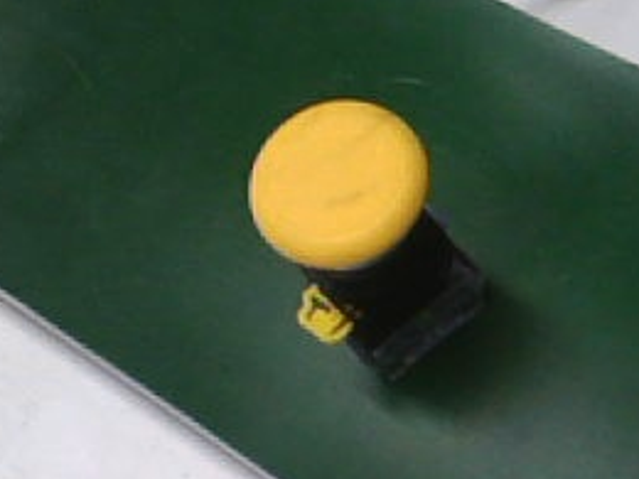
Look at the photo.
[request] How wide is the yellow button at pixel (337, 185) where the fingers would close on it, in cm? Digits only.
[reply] 3.8
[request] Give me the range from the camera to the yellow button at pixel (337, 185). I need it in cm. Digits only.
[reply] 25.2
